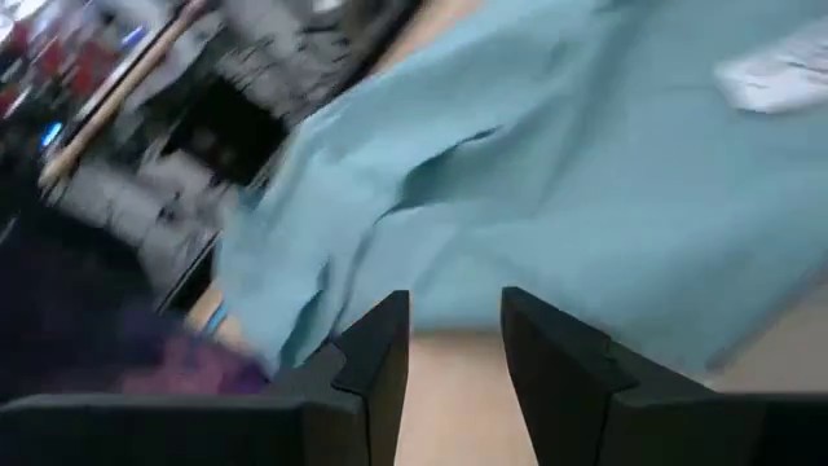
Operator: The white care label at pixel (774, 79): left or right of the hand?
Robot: right
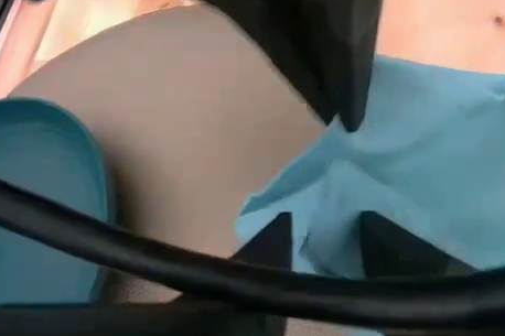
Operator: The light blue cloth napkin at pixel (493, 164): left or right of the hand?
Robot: right
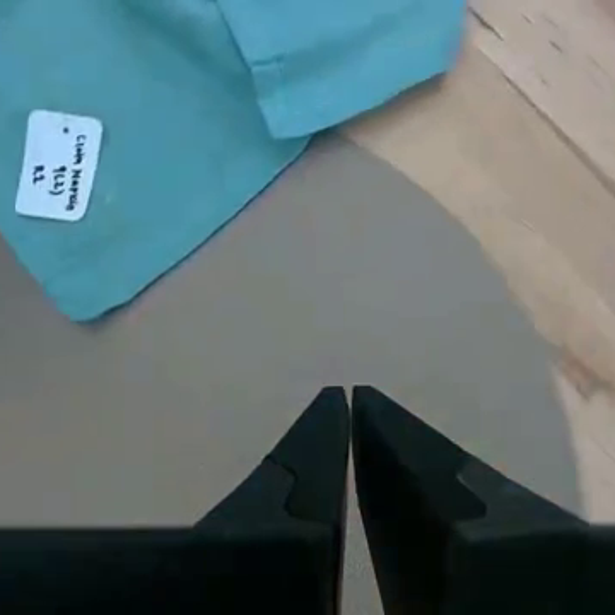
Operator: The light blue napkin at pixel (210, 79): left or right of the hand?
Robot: left
